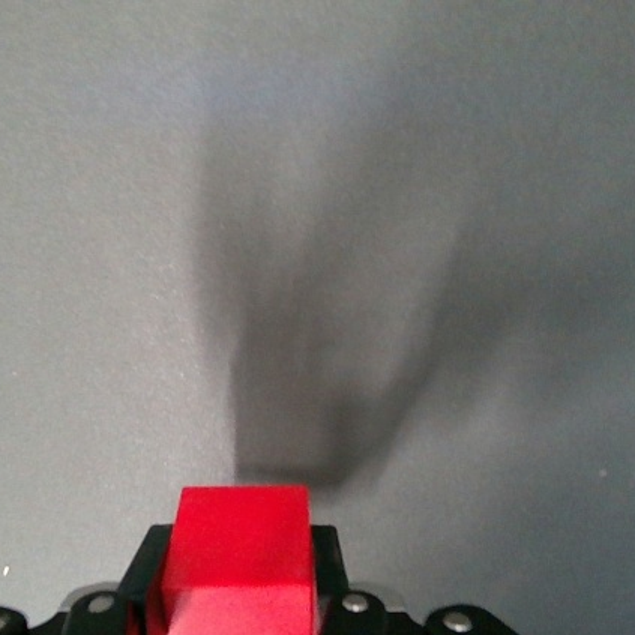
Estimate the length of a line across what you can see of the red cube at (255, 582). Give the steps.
True size ≈ 3.5 cm
Edge pixels: (161, 582), (315, 582)
Size in the image = 315 − 161 = 154 px
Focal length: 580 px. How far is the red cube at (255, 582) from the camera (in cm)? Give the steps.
Depth = focal length × true size ÷ size in the image = 580 × 3.5 ÷ 154 = 13.2 cm
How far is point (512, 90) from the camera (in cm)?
13.3
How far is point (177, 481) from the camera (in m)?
0.195
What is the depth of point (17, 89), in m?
0.147
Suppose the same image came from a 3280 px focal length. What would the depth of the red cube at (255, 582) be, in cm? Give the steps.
Depth = focal length × true size ÷ size in the image = 3280 × 3.5 ÷ 154 = 74.5 cm
